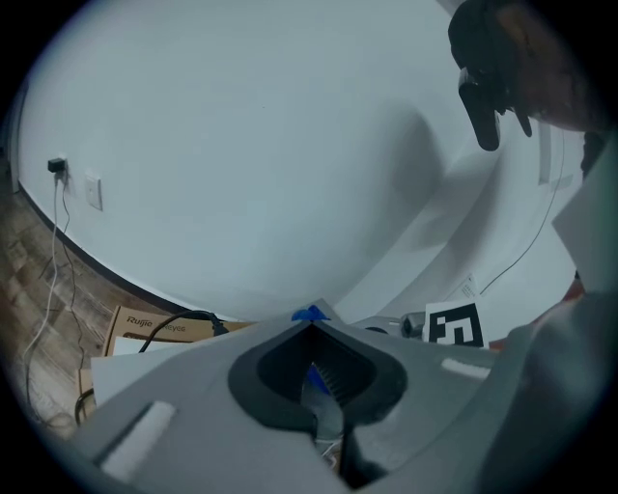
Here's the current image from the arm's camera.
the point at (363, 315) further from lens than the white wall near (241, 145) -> yes
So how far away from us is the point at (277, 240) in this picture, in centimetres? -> 31.5 cm
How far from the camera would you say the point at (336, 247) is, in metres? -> 0.343 m
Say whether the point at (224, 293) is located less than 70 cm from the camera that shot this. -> yes
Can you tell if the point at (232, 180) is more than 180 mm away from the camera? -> yes
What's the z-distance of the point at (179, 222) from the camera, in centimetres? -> 25.6 cm
